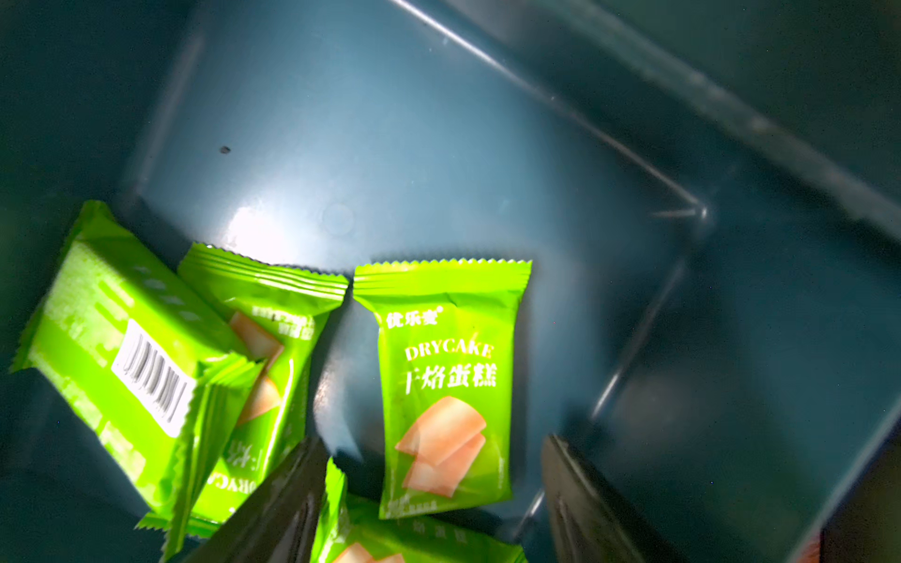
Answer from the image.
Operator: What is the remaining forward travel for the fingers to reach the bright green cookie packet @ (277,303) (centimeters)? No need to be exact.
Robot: approximately 3 centimeters
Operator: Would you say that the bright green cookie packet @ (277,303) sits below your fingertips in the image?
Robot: no
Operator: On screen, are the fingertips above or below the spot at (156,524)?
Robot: above
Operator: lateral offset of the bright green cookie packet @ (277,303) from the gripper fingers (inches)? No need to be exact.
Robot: left by 2 inches
